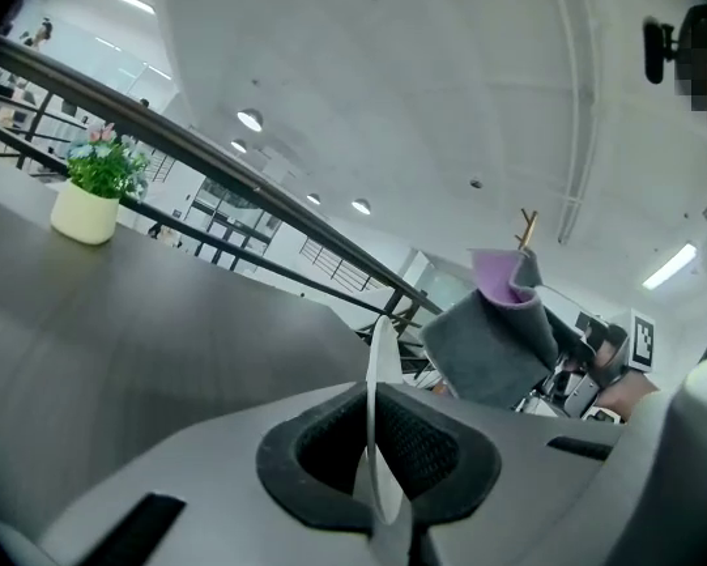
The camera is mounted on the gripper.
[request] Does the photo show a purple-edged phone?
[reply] Nope
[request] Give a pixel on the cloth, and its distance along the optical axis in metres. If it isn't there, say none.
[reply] x=494, y=336, 0.19 metres
